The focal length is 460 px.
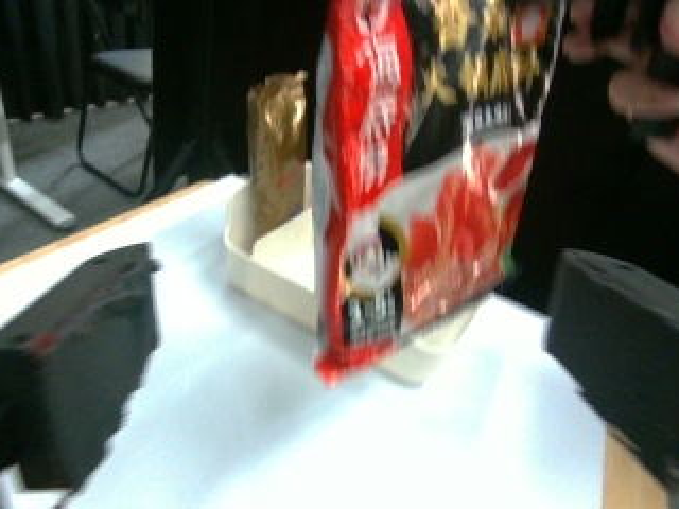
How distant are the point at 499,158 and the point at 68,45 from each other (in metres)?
2.416

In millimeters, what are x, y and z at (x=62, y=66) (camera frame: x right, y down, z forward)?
(-1295, -878, 2060)

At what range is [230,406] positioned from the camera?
333mm

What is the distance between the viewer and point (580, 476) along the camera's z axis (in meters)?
0.357

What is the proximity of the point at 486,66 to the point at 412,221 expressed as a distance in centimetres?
7.7

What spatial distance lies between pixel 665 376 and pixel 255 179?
0.379 metres

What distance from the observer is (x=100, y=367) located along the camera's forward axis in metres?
0.071

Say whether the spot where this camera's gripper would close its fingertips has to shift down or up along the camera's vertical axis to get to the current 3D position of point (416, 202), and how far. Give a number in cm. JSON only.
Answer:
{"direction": "up", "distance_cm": 3.2}

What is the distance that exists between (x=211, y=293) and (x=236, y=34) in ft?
3.323

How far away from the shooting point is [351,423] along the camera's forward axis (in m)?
0.346

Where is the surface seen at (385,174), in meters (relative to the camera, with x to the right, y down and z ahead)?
(0.019, -0.034, 0.199)

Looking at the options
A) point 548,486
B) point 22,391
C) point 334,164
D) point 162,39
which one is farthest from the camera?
point 162,39

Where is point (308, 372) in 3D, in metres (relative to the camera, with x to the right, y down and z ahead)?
(-0.026, 0.097, 0.378)

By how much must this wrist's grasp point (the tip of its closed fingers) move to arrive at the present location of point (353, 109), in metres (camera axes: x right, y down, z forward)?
(0.003, -0.063, 0.064)

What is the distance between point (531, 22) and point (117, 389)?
229 mm

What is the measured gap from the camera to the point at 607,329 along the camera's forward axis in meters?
0.082

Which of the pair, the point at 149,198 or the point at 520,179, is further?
the point at 149,198

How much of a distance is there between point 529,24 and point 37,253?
1.495ft

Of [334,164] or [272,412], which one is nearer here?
[334,164]

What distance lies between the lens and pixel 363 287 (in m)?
0.217

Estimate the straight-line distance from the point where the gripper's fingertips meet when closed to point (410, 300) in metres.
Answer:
0.130

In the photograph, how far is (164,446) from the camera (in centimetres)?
29.5

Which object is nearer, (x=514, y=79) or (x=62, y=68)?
(x=514, y=79)

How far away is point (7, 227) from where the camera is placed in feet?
4.587

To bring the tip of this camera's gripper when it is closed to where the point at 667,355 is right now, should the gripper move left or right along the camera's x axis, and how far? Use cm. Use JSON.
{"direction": "right", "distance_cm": 4.7}

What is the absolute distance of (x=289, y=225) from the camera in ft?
1.466

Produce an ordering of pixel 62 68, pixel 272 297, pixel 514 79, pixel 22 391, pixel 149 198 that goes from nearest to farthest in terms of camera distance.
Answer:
pixel 22 391 < pixel 514 79 < pixel 272 297 < pixel 149 198 < pixel 62 68
